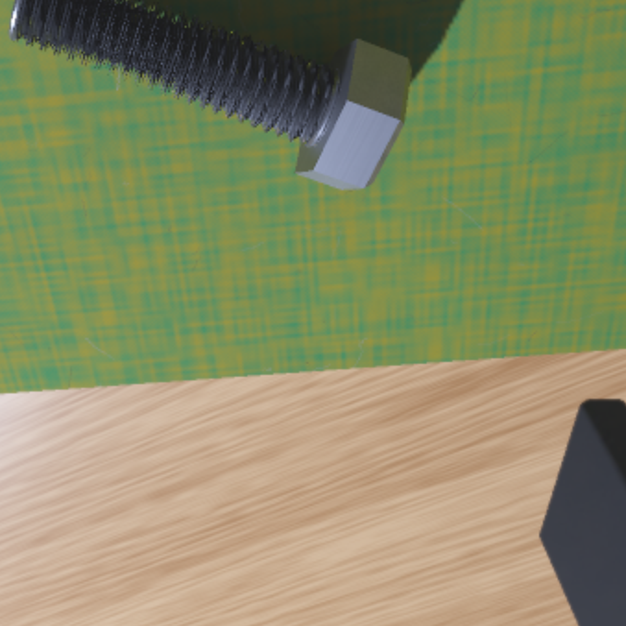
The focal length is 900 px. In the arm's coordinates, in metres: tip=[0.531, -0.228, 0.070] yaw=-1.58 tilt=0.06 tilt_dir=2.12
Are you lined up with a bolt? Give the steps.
Bolt: at (233, 74)
Where the gripper would land: (216, 57)
Error right in the image ≈ 0.004 m
Error up in the image ≈ -0.004 m
Image right, in the arm's axes = (cos(yaw), sin(yaw)) = (cos(-1.58), sin(-1.58)) = (-0.009, -1.000)
Image up, in the arm's axes = (-sin(yaw), cos(yaw)) = (1.000, -0.009)
Move = error right * image right + error up * image up = 0.004 * (-0.009, -1.000) + (-0.004) * (1.000, -0.009) = (-0.004, -0.004) m
New position = tip + move = (0.531, -0.228) + (-0.004, -0.004) = (0.527, -0.232) m
Length of the move = sqrt((-0.004)^2 + (-0.004)^2) = 0.006 m
Lined up (within 0.02 m)? 0.006 < 0.02, so yes
